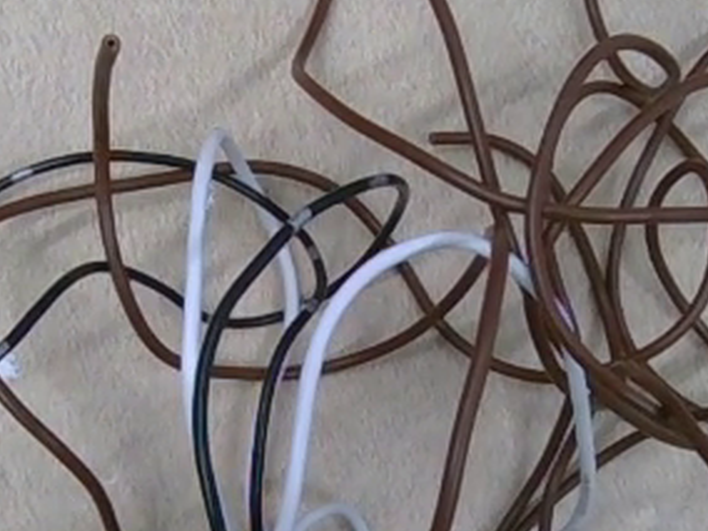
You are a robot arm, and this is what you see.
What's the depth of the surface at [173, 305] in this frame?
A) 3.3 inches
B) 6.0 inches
B) 6.0 inches
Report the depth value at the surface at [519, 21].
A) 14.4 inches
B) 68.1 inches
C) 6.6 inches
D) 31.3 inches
C) 6.6 inches
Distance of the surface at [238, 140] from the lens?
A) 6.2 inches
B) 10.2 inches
A) 6.2 inches
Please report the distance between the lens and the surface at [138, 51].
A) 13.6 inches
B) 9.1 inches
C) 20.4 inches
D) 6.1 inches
D) 6.1 inches
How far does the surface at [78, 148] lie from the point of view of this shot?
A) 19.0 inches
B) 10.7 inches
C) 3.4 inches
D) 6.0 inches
D) 6.0 inches
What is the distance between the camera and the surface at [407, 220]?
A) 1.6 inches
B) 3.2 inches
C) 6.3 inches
C) 6.3 inches
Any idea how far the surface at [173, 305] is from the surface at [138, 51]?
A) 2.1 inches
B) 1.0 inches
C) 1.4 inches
C) 1.4 inches
